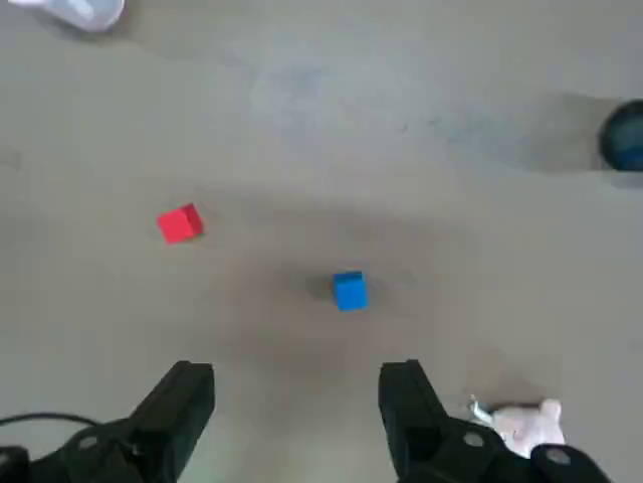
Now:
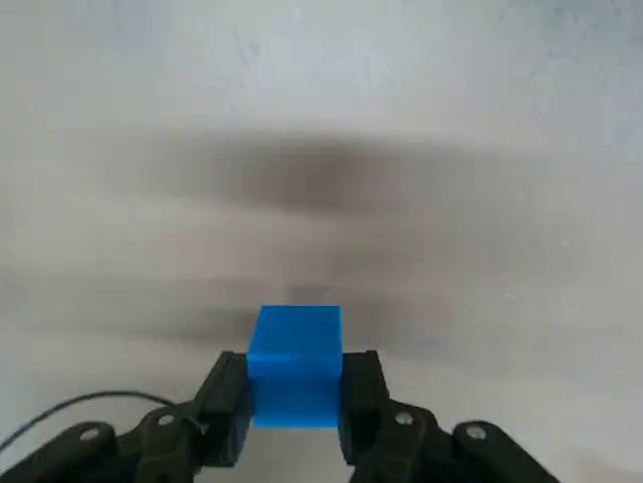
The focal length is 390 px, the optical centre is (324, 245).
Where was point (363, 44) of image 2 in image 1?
[380, 149]
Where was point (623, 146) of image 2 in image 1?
[479, 191]
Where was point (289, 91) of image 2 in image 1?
[352, 164]
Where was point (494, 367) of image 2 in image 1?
[433, 286]
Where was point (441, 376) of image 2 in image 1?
[409, 289]
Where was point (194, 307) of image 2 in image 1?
[303, 249]
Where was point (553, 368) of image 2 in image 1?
[459, 288]
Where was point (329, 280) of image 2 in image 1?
[361, 240]
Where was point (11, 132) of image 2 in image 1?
[245, 173]
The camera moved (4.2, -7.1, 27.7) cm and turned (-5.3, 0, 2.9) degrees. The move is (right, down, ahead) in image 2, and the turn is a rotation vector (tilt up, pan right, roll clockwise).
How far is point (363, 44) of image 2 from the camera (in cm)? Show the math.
Same point in image 1: (380, 149)
Lens distortion: small
Without the rotation = (380, 149) rotated by (5.3, 0, -2.9) degrees = (376, 107)
Parallax in y = 107 - 44 = 63 px
Pixels from centre = 107 - 245 = -138 px
Depth = (focal length * move down - pixels from centre * move ahead) / parallax = (390 * (-7.1) - (-138) * 27.7) / 63 = (-2769 - (-3822.6)) / 63 = 1053.6 / 63 = 16.7 cm
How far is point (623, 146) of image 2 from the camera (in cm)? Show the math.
Same point in image 1: (479, 191)
Lens distortion: small
Without the rotation = (479, 191) rotated by (5.3, 0, -2.9) degrees = (478, 146)
Parallax in x = 478 - 623 = -145 px
Pixels from centre = 478 - 324 = 154 px
Depth = (focal length * move right - pixels from centre * move ahead) / parallax = (390 * 4.2 - 154 * 27.7) / (-145) = (1638 - 4265.8) / (-145) = -2627.8 / (-145) = 18.1 cm
